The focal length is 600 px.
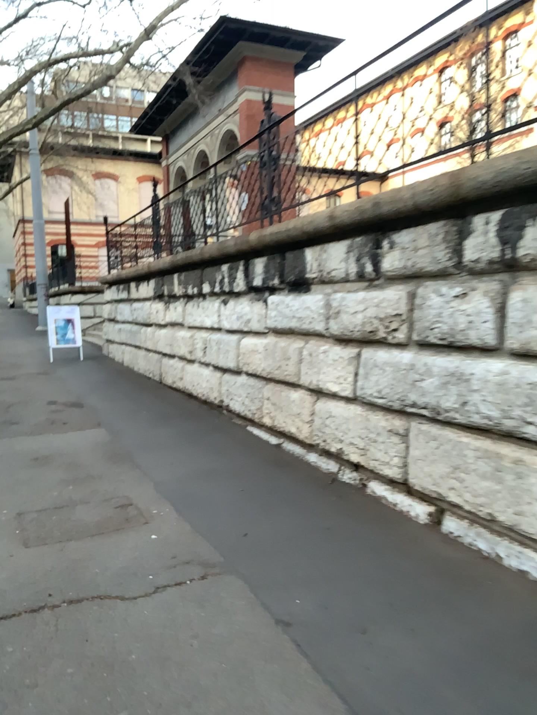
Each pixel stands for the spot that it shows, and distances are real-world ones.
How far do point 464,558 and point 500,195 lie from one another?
197 cm

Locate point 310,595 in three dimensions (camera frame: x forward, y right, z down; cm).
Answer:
(280, 20, 115)

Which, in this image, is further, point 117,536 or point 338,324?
point 338,324

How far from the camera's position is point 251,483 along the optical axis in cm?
450

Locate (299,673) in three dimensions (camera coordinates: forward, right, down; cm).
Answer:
(224, 12, 121)

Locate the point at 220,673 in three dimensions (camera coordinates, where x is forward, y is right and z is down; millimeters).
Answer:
(2242, -174, 1216)

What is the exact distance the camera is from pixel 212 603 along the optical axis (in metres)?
2.71

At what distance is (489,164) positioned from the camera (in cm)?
316

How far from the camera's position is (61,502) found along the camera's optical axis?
159 inches

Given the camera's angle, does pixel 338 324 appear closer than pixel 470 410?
No

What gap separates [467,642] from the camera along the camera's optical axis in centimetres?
243

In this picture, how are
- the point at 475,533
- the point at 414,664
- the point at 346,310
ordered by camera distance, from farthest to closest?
the point at 346,310
the point at 475,533
the point at 414,664

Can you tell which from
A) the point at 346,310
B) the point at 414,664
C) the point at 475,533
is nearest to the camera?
the point at 414,664

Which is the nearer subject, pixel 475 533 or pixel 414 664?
pixel 414 664

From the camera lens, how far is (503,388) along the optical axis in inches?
124

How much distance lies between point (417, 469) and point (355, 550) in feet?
2.56

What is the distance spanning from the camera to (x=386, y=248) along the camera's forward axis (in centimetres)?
421

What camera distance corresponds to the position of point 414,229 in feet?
13.0

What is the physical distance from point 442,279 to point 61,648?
2826 millimetres

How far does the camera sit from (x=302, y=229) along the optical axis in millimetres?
4910

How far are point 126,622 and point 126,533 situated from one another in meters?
0.96

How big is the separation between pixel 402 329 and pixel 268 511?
1.50m

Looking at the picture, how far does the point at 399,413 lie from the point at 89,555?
6.89 ft
